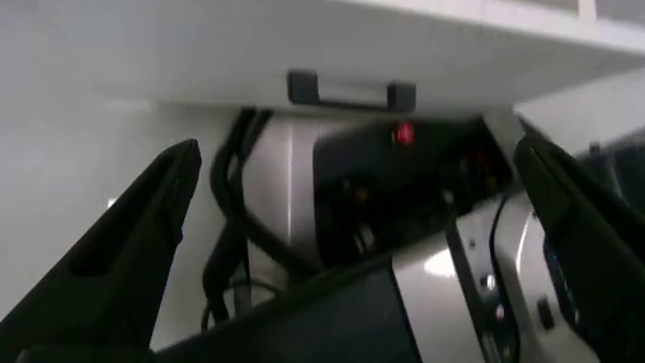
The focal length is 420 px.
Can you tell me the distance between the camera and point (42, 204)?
0.56 m

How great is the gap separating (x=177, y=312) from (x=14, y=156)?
12.16 inches

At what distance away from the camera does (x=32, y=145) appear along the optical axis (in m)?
0.55

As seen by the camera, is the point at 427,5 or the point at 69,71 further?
the point at 69,71

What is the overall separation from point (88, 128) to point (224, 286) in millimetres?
292

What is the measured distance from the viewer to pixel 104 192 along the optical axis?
1.931 feet

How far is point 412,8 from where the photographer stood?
8.20 inches

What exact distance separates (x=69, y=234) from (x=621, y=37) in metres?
0.66

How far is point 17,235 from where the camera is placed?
0.55 m

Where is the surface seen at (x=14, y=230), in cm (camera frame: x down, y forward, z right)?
(6.5, 55.1, -40.9)

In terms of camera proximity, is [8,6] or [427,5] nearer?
[427,5]

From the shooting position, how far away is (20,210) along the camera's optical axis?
0.55 meters

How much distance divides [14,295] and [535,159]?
0.67 meters

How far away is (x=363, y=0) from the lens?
19.9 centimetres

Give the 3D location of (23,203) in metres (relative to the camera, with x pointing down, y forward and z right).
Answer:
(0.030, 0.553, -0.399)

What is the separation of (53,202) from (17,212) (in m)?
0.04

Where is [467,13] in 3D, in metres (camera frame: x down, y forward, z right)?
(-0.091, 0.220, 0.079)

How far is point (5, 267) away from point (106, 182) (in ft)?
0.54

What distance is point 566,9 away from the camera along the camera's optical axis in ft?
1.00

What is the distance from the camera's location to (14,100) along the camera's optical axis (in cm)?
54.7
